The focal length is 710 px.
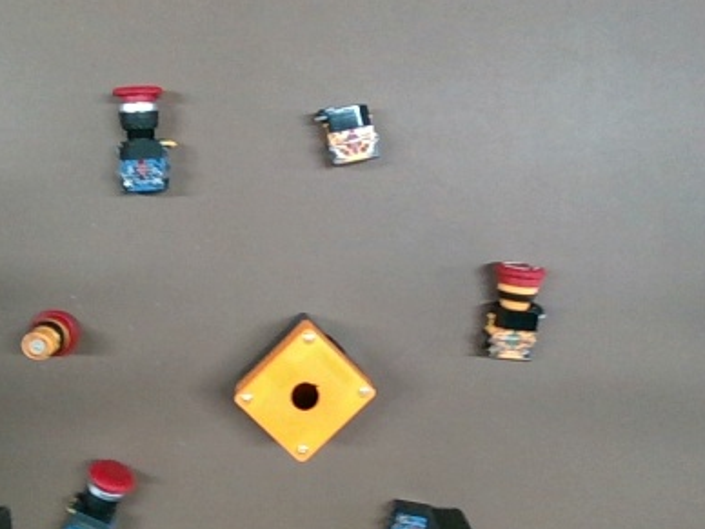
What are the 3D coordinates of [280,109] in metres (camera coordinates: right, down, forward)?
(-0.056, -0.119, 0.546)

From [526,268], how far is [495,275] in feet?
0.090

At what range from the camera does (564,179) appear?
1.902 feet

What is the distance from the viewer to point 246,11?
0.533 meters

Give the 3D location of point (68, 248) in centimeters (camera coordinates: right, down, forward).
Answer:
(-22.5, -1.3, 53.9)

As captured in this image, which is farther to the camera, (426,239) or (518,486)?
(518,486)

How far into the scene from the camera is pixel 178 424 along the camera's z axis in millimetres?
568

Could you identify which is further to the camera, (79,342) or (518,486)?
(518,486)

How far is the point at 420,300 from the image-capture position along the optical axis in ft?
1.900

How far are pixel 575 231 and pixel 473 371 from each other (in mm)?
139

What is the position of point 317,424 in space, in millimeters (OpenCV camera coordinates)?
(-27, 119, 517)

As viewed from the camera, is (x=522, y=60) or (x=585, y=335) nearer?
(x=522, y=60)

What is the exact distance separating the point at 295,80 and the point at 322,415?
0.254 metres

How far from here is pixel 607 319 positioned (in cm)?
60.0

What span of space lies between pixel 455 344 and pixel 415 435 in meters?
0.084

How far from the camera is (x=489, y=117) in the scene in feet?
1.857

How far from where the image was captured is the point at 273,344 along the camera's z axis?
0.569 meters

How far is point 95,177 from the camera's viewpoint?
0.534 metres

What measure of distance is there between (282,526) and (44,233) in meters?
0.314

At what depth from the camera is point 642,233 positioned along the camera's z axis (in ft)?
1.947

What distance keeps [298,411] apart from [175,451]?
13.1 cm
